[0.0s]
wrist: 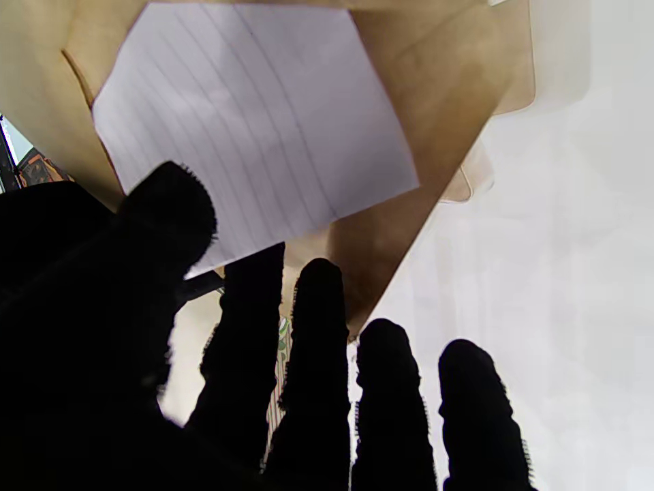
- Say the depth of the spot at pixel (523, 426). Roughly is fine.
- About 49 centimeters
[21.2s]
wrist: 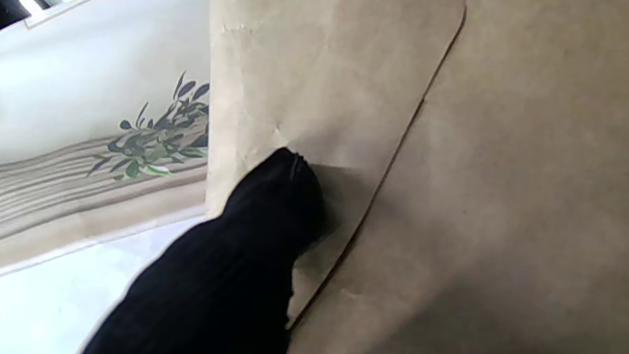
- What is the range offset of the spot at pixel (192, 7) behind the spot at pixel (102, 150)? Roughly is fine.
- About 21 centimeters
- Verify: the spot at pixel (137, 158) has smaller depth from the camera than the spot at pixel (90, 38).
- Yes
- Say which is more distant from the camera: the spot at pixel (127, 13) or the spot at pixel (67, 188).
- The spot at pixel (127, 13)
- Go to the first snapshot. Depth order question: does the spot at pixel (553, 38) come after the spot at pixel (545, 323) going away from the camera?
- No
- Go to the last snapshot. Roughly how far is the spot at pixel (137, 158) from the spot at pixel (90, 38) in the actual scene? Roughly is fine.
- About 48 centimeters
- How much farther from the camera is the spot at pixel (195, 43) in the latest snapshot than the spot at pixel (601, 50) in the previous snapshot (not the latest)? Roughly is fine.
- 63 centimeters
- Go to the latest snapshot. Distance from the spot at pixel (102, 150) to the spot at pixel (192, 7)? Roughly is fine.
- About 42 centimeters
